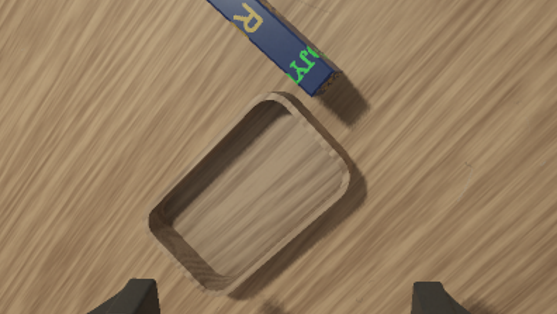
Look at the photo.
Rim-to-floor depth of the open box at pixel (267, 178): 1.5 cm
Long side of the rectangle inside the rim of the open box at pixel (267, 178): 7.9 cm
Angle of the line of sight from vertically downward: 16 deg
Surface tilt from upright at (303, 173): 90 deg
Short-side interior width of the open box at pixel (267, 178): 4.6 cm
